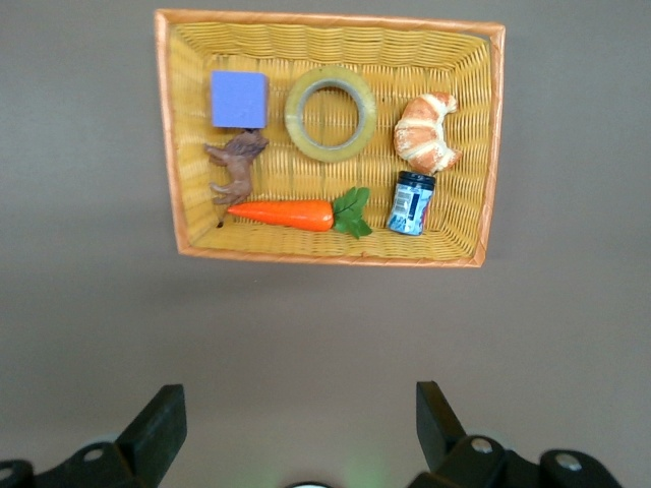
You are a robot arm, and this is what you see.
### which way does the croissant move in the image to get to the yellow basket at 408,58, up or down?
Up

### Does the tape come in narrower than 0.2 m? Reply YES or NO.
YES

